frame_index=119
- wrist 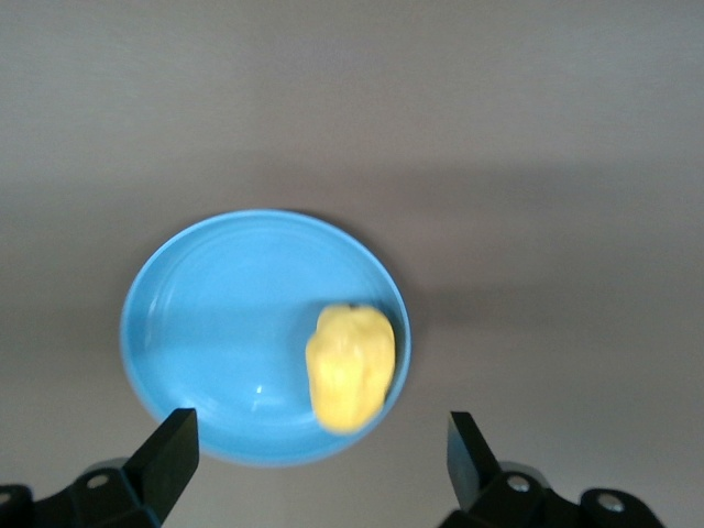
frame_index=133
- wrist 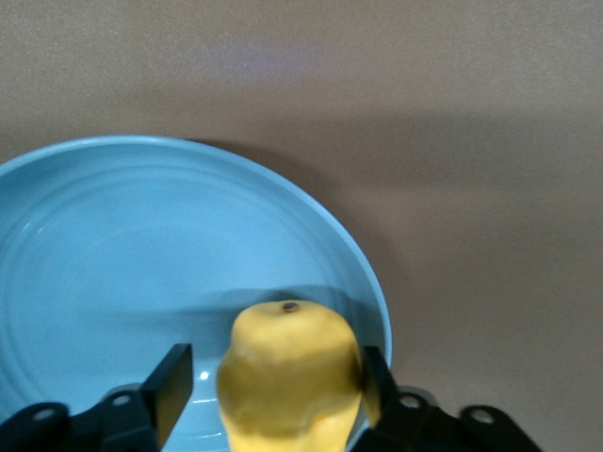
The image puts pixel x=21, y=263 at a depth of 15.8 cm.
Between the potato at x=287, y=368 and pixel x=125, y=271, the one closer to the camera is the potato at x=287, y=368.
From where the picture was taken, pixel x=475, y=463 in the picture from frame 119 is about 11.5 cm away.
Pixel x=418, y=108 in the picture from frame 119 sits 27.5 cm from the camera.
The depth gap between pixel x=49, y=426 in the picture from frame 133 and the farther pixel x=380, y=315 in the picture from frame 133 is 6.2 cm.
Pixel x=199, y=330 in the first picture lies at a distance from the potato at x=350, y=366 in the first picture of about 11.8 cm.
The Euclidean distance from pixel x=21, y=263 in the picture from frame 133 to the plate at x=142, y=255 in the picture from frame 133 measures 5.2 cm.
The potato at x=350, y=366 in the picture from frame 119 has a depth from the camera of 27.5 cm.
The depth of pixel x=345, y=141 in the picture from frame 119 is 27.9 cm.
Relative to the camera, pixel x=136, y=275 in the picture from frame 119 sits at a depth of 30.2 cm.
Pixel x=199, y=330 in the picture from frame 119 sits 31.1 cm from the camera.
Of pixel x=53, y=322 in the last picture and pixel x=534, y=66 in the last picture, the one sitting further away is pixel x=53, y=322 in the last picture.
